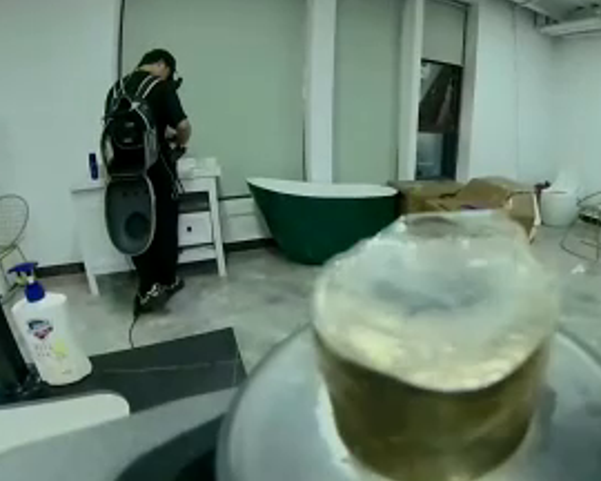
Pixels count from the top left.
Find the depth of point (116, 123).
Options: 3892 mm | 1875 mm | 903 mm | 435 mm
1875 mm
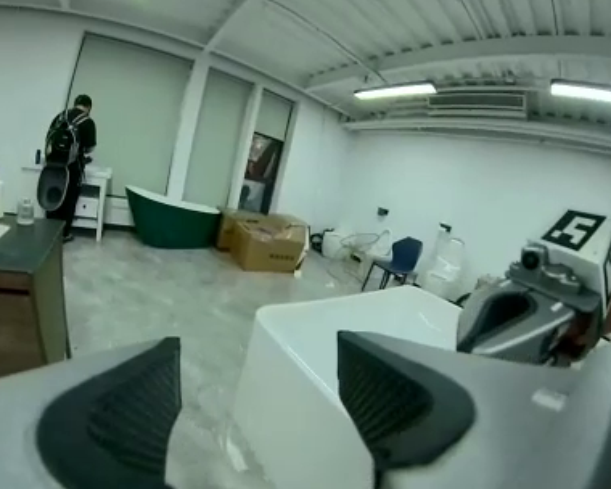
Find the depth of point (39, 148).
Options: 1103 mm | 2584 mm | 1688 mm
1688 mm
